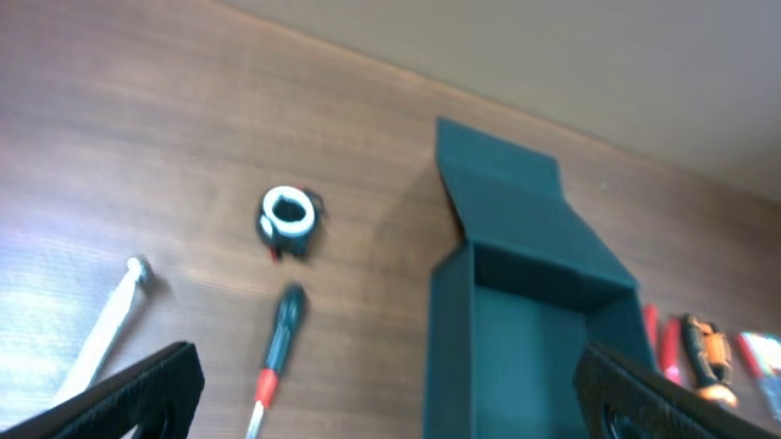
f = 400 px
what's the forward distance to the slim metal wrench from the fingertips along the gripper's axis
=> approximately 14.8 cm
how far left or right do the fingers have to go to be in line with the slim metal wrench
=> left 21.0 cm
